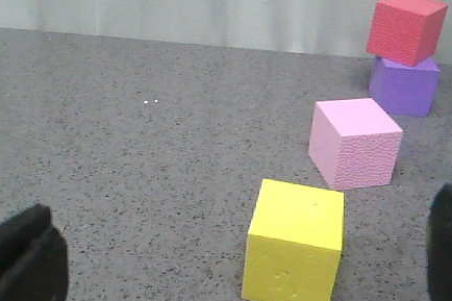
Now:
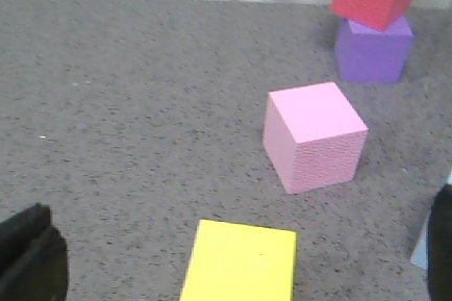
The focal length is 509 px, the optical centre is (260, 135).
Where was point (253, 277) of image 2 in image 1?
[311, 219]
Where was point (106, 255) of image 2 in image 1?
[176, 221]
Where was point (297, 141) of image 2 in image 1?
[341, 134]
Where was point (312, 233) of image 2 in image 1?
[355, 220]
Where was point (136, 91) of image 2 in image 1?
[198, 109]
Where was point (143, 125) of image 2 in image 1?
[204, 133]
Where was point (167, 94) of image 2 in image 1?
[224, 113]
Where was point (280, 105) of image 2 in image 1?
[325, 110]
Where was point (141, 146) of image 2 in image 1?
[202, 148]
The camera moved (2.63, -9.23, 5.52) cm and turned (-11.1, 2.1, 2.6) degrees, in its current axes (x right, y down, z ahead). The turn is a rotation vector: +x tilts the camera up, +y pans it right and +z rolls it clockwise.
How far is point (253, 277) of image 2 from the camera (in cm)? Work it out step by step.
Match in image 1: (311, 219)
Lens distortion: small
Without the rotation = (311, 219) rotated by (11.1, -2.1, -2.6) degrees = (293, 118)
Disparity in y = 118 − 277 = -159 px
Pixels from centre = 118 − 135 = -17 px
Depth = (focal length × move down − pixels from centre × move ahead) / disparity = (509 × (-9.23) − (-17) × 5.52) / (-159) = (-4698.07 − (-93.84)) / (-159) = -4604.23 / (-159) = 29.0 cm
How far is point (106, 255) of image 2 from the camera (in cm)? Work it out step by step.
Match in image 1: (176, 221)
Lens distortion: small
Without the rotation = (176, 221) rotated by (11.1, -2.1, -2.6) degrees = (160, 126)
Disparity in y = 126 − 255 = -129 px
Pixels from centre = 126 − 135 = -9 px
Depth = (focal length × move down − pixels from centre × move ahead) / disparity = (509 × (-9.23) − (-9) × 5.52) / (-129) = (-4698.07 − (-49.68)) / (-129) = -4648.39 / (-129) = 36.0 cm
